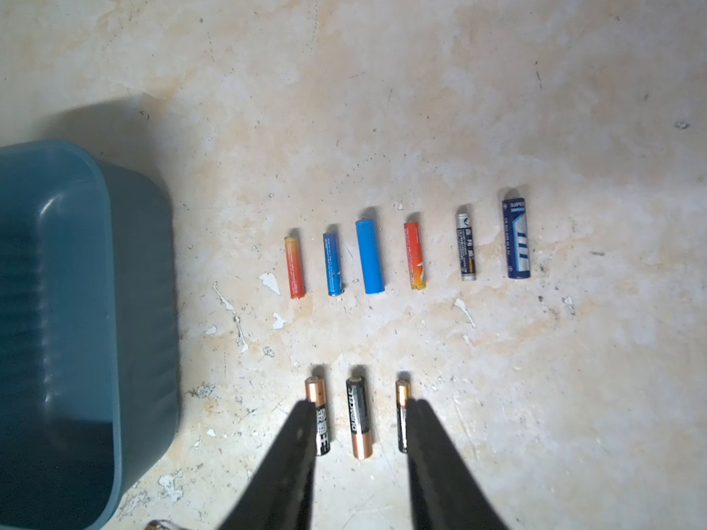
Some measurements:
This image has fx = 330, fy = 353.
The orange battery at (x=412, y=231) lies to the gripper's right.
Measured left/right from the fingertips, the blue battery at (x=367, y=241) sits 0.014 m to the right.
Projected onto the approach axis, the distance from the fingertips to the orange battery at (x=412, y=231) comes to 0.137 m.
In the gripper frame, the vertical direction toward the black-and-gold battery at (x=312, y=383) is down.
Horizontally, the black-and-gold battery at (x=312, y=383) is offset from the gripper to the left.
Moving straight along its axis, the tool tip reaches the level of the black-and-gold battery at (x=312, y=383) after 0.101 m.
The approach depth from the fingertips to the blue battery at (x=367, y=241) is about 0.137 m.
